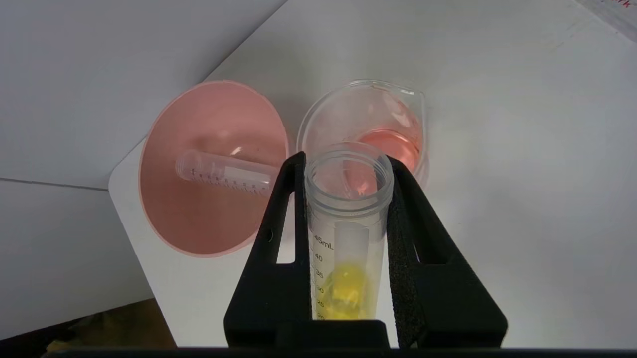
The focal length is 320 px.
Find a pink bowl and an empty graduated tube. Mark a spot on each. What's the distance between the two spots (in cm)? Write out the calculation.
Pink bowl: at (164, 209), depth ≈ 29.6 cm
Empty graduated tube: at (227, 171), depth ≈ 29.6 cm
Offset in the image plane ≈ 6.8 cm
Depth offset = 29.6 - 29.6 = 0.0 cm
Total distance = √(offset in the image plane² + depth offset²) = √(6.8² + 0.0²) = 6.8 cm
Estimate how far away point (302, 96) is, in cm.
33.4
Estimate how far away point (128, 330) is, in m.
1.44
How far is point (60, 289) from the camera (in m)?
0.55
